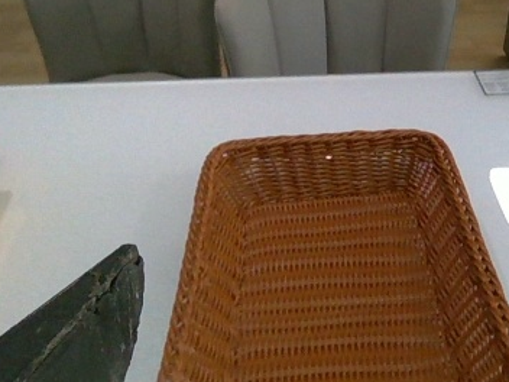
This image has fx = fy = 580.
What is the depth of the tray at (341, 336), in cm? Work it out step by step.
Actual size: about 24.3 cm
Edges: (175, 302), (505, 302)
Apparent size = 505 - 175 = 330 px
Distance from the camera = focal length * actual size / apparent size = 580 * 24.3 / 330 = 42.7 cm
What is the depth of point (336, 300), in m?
0.497
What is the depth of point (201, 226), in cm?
49.0
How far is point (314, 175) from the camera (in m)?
0.602
